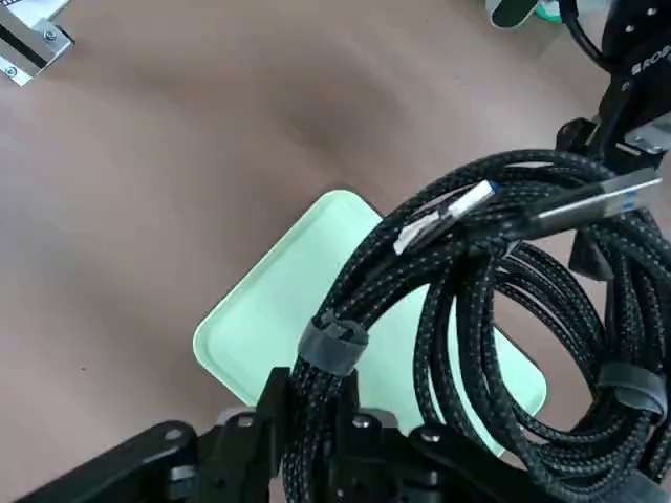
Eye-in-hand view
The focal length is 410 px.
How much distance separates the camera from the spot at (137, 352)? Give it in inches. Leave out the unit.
18.2
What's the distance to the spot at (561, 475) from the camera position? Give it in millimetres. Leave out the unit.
138
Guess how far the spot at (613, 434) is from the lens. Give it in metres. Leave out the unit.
0.148
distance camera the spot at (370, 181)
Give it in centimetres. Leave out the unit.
49.4
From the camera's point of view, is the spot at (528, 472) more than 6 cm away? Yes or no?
yes
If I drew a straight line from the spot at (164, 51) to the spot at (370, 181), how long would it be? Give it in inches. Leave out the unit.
11.2
